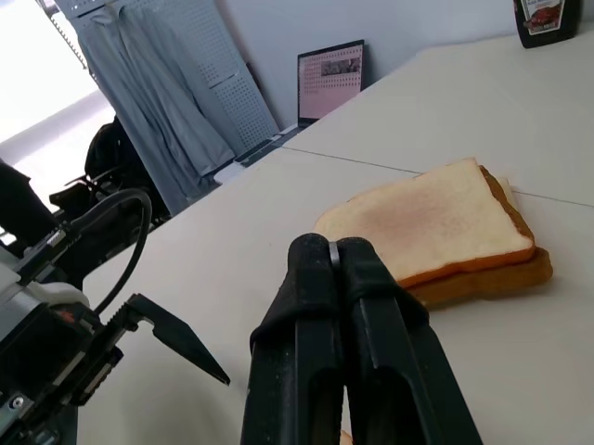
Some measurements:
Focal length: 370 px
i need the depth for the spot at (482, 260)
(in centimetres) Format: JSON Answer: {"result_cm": 21.1}
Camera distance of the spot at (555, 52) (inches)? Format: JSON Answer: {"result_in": 18.9}
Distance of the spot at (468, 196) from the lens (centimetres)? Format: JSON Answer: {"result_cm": 25.5}
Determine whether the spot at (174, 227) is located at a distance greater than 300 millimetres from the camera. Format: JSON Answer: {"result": true}
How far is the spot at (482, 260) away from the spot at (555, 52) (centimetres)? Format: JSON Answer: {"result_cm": 44.2}
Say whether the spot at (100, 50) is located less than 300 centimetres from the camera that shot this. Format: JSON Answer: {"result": true}
